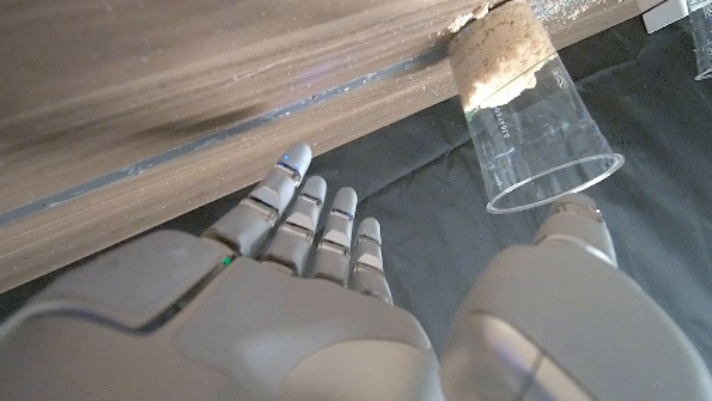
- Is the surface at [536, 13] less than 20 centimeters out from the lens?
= no
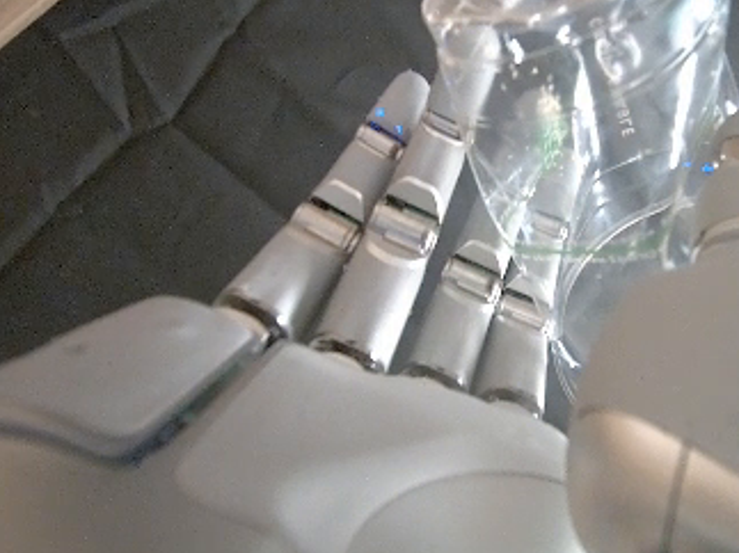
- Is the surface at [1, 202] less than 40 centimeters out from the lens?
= no
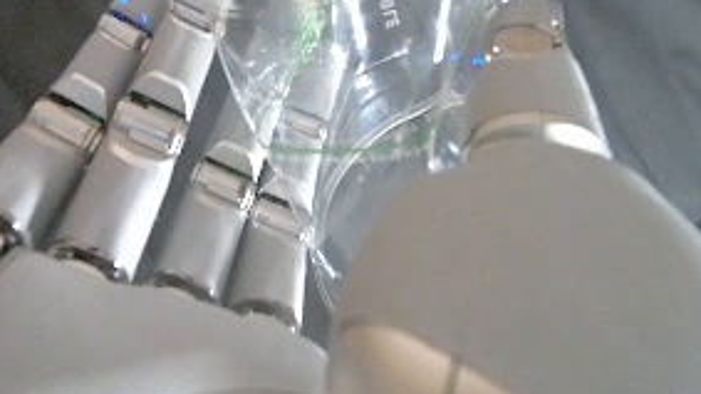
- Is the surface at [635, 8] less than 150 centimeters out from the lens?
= yes
